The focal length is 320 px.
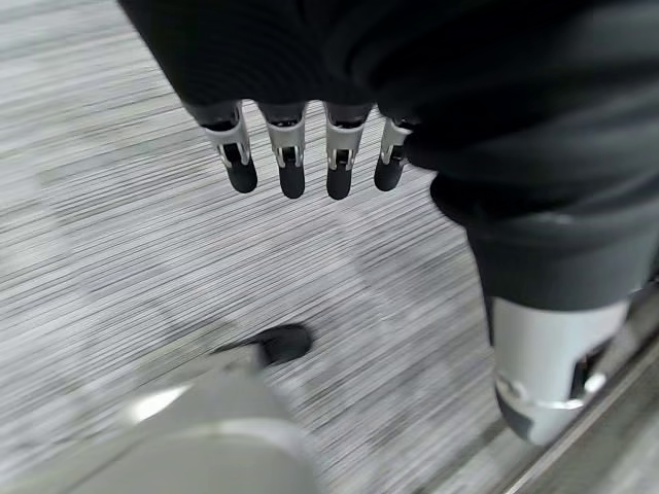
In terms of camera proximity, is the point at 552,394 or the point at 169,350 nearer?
the point at 552,394

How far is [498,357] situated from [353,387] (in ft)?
1.963

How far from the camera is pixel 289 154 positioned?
16.9cm

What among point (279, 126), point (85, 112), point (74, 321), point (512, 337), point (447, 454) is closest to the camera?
point (512, 337)

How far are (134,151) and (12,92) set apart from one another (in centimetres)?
22.0

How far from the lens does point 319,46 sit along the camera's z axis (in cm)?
6.2

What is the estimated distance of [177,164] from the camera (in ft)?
2.014

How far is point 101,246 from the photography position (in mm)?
562

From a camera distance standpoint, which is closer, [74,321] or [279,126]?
[279,126]

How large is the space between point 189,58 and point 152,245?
59.5 cm

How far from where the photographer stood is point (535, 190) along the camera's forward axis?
4.7 cm

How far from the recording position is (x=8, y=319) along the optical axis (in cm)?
51.2

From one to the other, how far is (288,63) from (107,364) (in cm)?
63.7

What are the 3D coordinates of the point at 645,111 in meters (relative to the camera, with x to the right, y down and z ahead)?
(0.037, -0.018, 0.038)

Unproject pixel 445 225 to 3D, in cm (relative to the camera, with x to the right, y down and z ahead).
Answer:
(25.3, -9.2, 75.5)

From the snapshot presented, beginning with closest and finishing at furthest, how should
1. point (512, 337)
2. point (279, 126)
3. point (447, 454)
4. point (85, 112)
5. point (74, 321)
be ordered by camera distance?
point (512, 337) < point (279, 126) < point (74, 321) < point (85, 112) < point (447, 454)

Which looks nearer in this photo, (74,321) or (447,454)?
(74,321)

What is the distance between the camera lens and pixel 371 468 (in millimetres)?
636

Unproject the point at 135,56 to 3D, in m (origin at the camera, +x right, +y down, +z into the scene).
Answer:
(-0.385, -0.400, 0.618)

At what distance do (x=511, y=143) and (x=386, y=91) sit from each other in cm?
2.7

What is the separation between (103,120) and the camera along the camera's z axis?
1.932 feet

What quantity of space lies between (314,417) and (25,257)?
566mm

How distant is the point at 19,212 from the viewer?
0.536m
